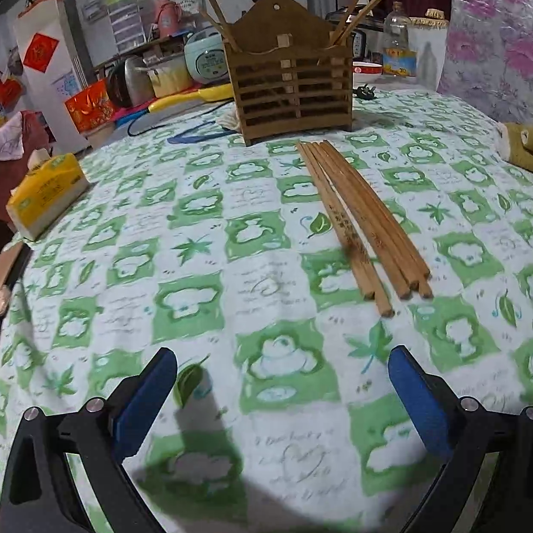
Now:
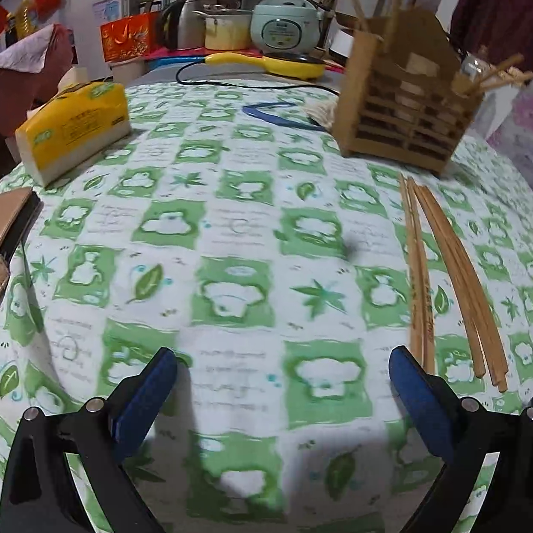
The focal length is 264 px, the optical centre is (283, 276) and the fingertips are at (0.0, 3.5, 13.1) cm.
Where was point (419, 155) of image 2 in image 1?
[316, 118]
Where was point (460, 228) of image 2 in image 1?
[364, 161]
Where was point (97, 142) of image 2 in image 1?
[64, 199]
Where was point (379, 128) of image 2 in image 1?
[265, 110]
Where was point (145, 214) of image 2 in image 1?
[92, 235]
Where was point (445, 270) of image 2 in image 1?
[331, 198]
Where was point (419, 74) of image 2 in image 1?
[276, 49]
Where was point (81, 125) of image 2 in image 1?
[49, 190]
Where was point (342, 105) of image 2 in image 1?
[236, 105]
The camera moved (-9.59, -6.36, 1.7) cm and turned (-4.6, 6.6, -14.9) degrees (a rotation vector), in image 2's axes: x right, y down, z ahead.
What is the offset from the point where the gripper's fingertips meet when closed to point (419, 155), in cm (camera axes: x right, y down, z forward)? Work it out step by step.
In image 1: (316, 118)
Lens distortion: too large to triangulate
Estimated depth: about 25.5 cm
Right of the camera: about 15.8 cm
Down from the camera: about -14.1 cm
Offset = (right, down, depth) - fingertips = (15.8, -14.1, 25.5) - (0.0, 3.5, 13.1) = (15.8, -17.6, 12.4) cm
If I closed now, would that point be between the fingertips? no
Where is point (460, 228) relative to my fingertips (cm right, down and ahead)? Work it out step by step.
In image 1: (364, 161)
Lens distortion: too large to triangulate
Estimated depth: about 21.9 cm
Right of the camera: about 17.9 cm
Down from the camera: about -4.8 cm
Offset = (right, down, depth) - fingertips = (17.9, -4.8, 21.9) - (0.0, 3.5, 13.1) = (17.9, -8.3, 8.8) cm
If I closed now, would that point be between the fingertips? no
